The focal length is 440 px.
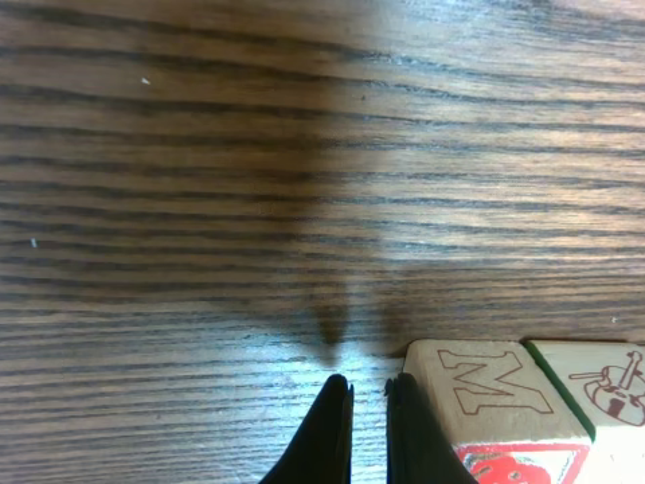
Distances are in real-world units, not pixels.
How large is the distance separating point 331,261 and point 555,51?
5.9 cm

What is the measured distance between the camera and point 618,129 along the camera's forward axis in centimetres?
8.3

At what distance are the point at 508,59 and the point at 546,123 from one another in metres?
0.015

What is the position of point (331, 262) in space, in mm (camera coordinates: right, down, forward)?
(2, 4, 93)

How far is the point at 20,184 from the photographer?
0.273 feet

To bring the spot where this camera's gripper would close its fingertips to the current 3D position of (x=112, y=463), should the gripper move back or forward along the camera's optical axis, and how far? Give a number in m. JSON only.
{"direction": "forward", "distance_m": 0.019}

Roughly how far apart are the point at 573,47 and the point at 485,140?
0.074ft

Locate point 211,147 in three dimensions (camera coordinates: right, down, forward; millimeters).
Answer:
(-20, -17, 82)

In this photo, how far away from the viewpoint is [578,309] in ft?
0.334

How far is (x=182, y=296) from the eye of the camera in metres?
0.095

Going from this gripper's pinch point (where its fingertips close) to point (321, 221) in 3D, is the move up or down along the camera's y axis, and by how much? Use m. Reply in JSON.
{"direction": "up", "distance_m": 0.038}

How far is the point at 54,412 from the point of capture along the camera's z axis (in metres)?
0.105

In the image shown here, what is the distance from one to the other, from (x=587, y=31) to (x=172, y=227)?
87 mm

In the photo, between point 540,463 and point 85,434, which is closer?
point 540,463

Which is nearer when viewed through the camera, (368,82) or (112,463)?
(368,82)

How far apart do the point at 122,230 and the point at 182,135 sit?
0.89 inches

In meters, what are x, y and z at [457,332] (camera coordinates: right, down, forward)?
(0.033, 0.022, 0.103)

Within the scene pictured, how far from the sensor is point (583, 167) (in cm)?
8.7

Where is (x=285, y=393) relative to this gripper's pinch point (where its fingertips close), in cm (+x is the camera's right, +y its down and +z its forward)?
(-1.7, 0.3, 1.3)

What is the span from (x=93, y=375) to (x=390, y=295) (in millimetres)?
69

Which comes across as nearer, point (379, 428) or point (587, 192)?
point (587, 192)

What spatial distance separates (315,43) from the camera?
7.5cm

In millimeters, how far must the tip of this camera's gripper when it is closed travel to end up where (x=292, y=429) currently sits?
28

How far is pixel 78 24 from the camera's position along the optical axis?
0.073m

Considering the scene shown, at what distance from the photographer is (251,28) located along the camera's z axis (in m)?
0.074
